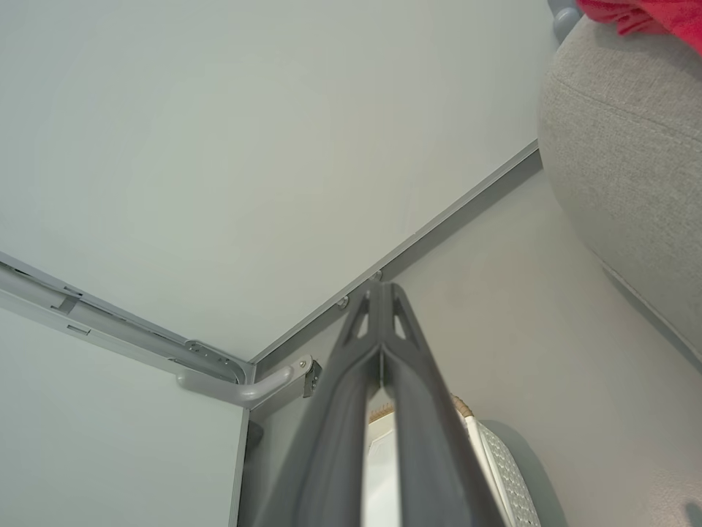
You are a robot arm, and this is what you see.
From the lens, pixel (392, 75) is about fifty-five centimetres away.
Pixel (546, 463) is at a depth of forty-three centimetres.
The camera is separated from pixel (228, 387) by eighty-two centimetres.
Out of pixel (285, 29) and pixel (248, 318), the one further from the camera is pixel (248, 318).
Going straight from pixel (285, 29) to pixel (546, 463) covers sixty-eight centimetres.
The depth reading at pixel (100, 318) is seventy-three centimetres.
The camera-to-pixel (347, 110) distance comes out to fifty-eight centimetres.
